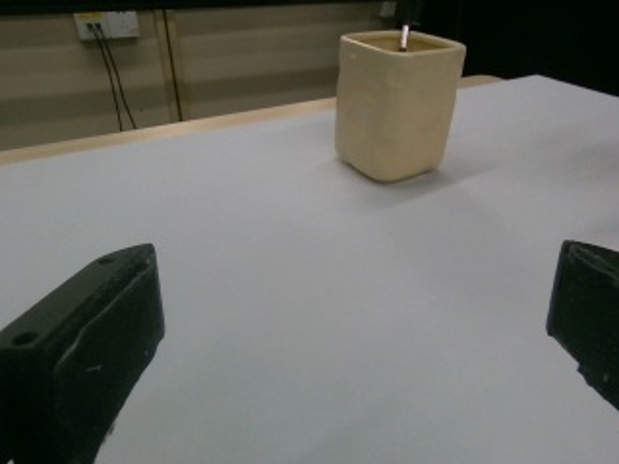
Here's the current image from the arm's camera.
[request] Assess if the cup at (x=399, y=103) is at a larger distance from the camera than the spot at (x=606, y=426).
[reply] yes
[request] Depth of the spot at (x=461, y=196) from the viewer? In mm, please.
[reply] about 351 millimetres
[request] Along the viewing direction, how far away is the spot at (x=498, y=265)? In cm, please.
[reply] about 27.4 centimetres
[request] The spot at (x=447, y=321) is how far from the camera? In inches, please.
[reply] about 9.2 inches
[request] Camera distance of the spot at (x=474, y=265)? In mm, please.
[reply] about 274 millimetres
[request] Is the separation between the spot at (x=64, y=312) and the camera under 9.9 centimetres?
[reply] yes
